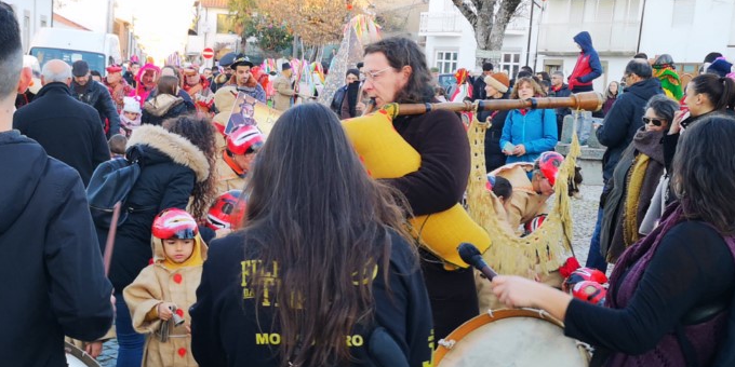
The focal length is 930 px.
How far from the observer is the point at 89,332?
7.78 feet

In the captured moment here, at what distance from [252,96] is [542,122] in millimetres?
3263

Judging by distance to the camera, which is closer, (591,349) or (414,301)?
(414,301)

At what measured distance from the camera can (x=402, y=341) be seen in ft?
7.73

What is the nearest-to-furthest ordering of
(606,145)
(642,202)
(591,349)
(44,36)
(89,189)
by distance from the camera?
(591,349), (89,189), (642,202), (606,145), (44,36)

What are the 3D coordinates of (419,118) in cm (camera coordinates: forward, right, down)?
(392, 21, -27)

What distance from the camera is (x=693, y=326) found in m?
2.99

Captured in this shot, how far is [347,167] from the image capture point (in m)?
2.36

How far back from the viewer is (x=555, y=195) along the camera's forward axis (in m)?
5.21

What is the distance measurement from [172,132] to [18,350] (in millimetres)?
2687

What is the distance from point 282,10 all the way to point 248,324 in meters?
42.3

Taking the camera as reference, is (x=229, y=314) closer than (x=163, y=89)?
Yes

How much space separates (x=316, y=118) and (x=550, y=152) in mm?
5986

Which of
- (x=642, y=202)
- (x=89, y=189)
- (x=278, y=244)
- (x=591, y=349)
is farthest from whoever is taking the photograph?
(x=642, y=202)

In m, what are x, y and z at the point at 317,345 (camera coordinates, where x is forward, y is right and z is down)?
(2.20, -0.12, 0.39)

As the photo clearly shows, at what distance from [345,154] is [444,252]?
1601 millimetres

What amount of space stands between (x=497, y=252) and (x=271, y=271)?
270 centimetres

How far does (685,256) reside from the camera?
2.93 metres

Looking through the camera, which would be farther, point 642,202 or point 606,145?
point 606,145

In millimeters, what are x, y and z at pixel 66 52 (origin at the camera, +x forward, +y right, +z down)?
(22765, -7616, -3345)

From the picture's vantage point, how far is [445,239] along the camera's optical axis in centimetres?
388

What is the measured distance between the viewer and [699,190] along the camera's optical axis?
9.90 feet

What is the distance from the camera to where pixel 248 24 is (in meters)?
57.5
